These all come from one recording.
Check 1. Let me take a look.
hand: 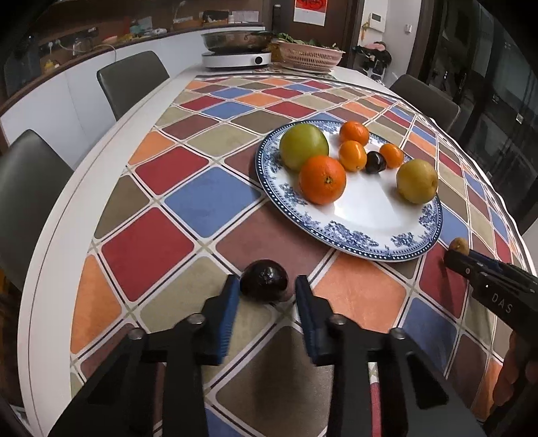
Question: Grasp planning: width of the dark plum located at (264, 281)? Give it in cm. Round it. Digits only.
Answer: 3

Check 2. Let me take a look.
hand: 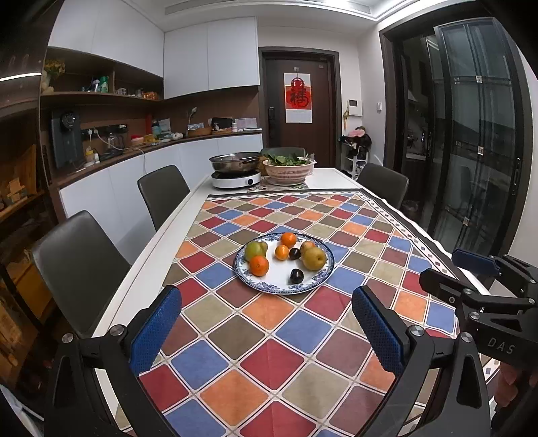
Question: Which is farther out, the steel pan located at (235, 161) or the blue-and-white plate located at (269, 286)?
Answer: steel pan

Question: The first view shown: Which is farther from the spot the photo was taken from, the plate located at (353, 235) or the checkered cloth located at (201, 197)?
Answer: checkered cloth

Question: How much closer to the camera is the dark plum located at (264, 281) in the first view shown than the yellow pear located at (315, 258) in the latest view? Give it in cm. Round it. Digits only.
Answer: 29

